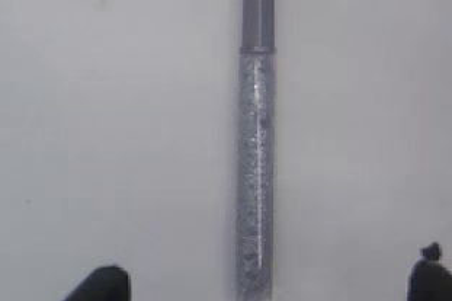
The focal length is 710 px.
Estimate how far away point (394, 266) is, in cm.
28.6
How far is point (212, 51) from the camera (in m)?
0.277
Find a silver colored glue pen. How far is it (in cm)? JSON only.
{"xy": [256, 92], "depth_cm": 27.0}
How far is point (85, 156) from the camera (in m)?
0.274
